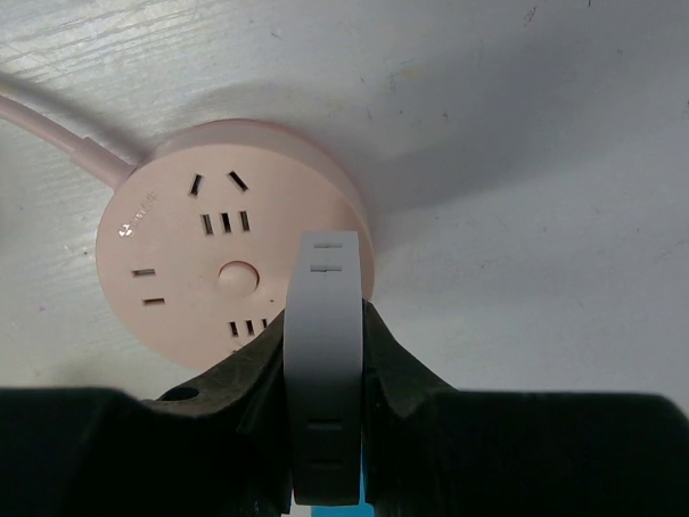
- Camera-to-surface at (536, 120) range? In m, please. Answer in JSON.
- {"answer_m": 0.167}
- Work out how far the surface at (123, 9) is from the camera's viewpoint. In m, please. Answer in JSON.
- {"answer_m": 0.142}
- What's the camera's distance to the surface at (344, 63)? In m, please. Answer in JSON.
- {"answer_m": 0.154}
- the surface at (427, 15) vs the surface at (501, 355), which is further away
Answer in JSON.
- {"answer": "surface at (501, 355)"}
